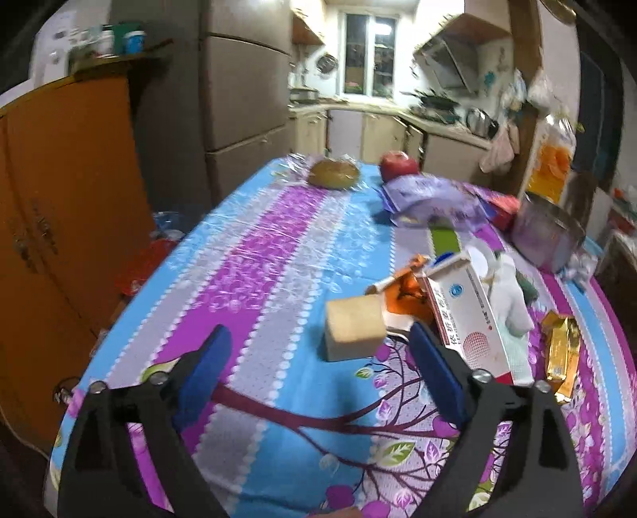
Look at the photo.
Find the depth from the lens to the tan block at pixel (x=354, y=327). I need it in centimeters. It's roughly 16.3 centimeters from the lens.
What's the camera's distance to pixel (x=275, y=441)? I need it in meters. The depth is 0.130 meters.
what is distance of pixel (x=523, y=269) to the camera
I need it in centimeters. Roughly 27.7 centimeters.
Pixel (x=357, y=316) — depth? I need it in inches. Roughly 6.6 inches from the viewpoint.
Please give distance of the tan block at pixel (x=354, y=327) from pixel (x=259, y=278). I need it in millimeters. roughly 126 millimeters
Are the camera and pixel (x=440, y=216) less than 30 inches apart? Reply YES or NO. YES
